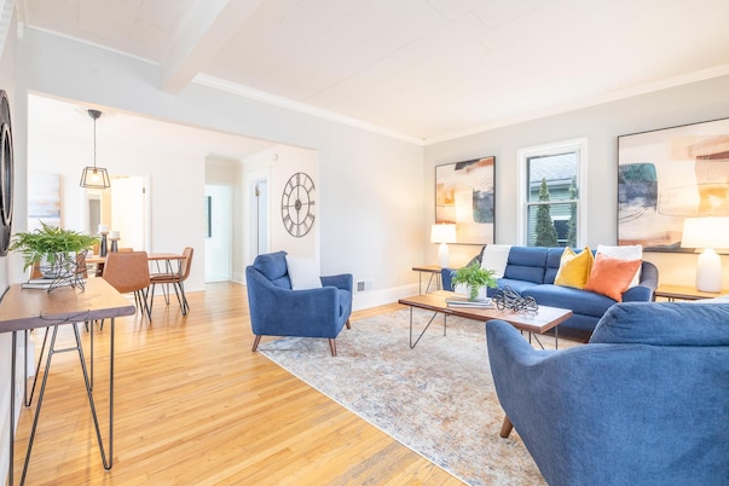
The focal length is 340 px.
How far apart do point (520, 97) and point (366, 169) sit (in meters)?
2.09

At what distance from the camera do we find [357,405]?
2118 mm

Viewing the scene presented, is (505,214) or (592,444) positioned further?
(505,214)

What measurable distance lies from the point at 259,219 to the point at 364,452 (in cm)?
527

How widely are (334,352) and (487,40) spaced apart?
2.82m

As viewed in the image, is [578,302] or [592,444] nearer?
[592,444]

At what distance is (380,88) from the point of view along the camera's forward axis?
3.51 metres

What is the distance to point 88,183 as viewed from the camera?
4388 mm

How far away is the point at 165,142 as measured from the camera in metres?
5.31

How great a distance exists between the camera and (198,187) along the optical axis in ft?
19.9

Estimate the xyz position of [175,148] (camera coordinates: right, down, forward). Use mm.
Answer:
(-3134, -1588, 5661)

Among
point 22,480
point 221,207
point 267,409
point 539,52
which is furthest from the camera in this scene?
point 221,207

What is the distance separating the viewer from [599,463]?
996mm

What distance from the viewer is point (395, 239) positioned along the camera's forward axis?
17.0 ft

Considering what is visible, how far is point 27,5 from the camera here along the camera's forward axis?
2207mm

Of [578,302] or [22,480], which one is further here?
[578,302]

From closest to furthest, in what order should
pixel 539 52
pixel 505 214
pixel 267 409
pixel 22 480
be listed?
pixel 22 480, pixel 267 409, pixel 539 52, pixel 505 214

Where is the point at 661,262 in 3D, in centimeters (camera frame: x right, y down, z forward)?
(304, 20, 335)

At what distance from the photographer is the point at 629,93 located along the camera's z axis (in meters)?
3.45

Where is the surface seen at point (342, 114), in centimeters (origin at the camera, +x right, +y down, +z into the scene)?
(-27, -165, 429)

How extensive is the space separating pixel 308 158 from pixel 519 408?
3.96m

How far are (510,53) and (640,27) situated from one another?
0.88 meters

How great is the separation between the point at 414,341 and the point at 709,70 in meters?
3.73
